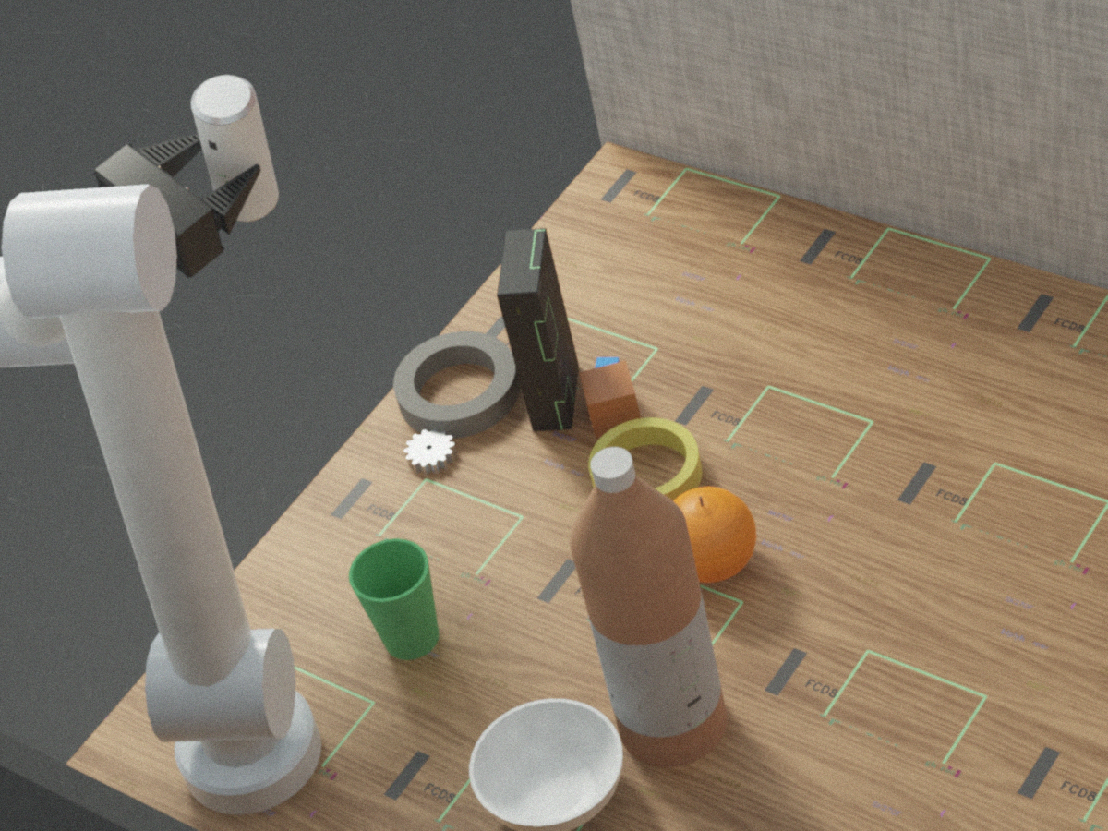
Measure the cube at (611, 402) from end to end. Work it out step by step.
True span: about 5.4 cm
Edges: (602, 367), (617, 425)
Apparent span = sqrt((617 - 602)^2 + (425 - 367)^2) = 60 px
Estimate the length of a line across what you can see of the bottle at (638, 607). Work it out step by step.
True span: about 8.6 cm
Edges: (589, 618), (701, 594)
Apparent span = sqrt((701 - 589)^2 + (618 - 594)^2) = 115 px
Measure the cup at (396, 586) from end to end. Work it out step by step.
True span: about 10.2 cm
Edges: (373, 544), (432, 648)
Apparent span = sqrt((432 - 373)^2 + (648 - 544)^2) = 120 px
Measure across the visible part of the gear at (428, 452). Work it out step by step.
True span: about 4.4 cm
Edges: (406, 459), (453, 445)
Apparent span = sqrt((453 - 406)^2 + (459 - 445)^2) = 49 px
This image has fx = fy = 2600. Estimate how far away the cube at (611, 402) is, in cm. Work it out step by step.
Depth = focal length * true span / apparent span = 2600 * 5.4 / 60 = 234.0 cm
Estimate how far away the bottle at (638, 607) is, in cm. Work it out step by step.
Depth = focal length * true span / apparent span = 2600 * 8.6 / 115 = 194.4 cm
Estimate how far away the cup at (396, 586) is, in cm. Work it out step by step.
Depth = focal length * true span / apparent span = 2600 * 10.2 / 120 = 221.0 cm
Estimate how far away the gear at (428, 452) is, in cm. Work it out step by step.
Depth = focal length * true span / apparent span = 2600 * 4.4 / 49 = 233.5 cm
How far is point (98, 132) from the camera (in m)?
4.13
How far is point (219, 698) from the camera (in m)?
2.02
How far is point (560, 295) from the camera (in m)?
2.31
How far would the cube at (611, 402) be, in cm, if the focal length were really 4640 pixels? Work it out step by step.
Depth = focal length * true span / apparent span = 4640 * 5.4 / 60 = 417.6 cm
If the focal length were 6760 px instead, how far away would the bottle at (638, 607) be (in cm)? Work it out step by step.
Depth = focal length * true span / apparent span = 6760 * 8.6 / 115 = 505.5 cm
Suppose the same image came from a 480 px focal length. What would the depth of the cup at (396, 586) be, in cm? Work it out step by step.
Depth = focal length * true span / apparent span = 480 * 10.2 / 120 = 40.8 cm
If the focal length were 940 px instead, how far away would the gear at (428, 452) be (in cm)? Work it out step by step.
Depth = focal length * true span / apparent span = 940 * 4.4 / 49 = 84.4 cm
